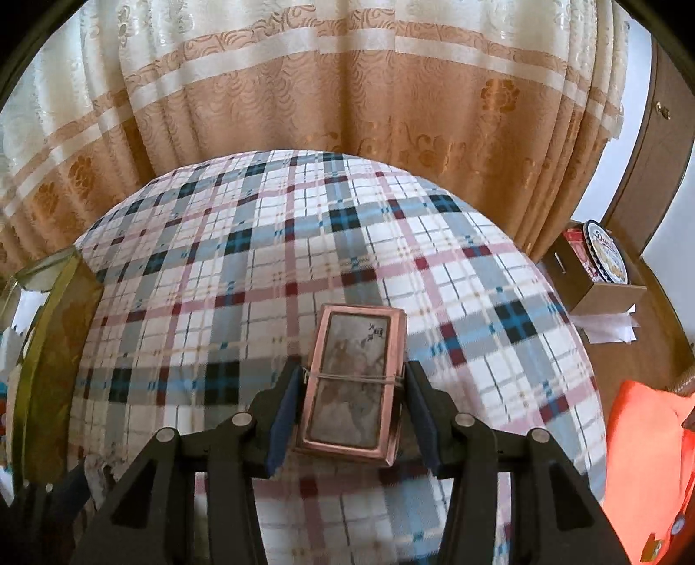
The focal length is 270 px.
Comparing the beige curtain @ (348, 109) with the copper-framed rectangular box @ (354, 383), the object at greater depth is the beige curtain.
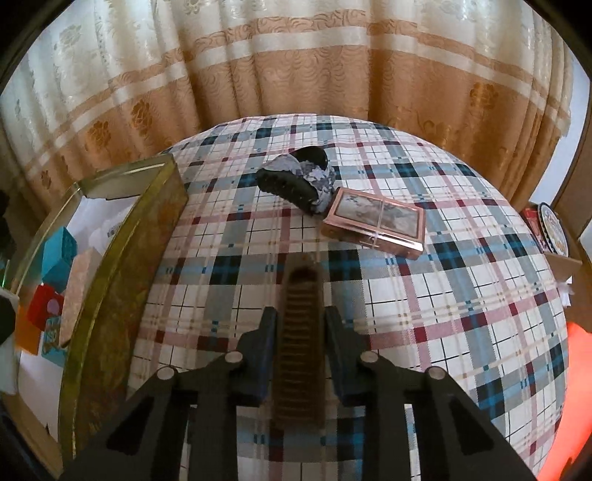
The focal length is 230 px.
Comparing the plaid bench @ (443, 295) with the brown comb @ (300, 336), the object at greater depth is the plaid bench.
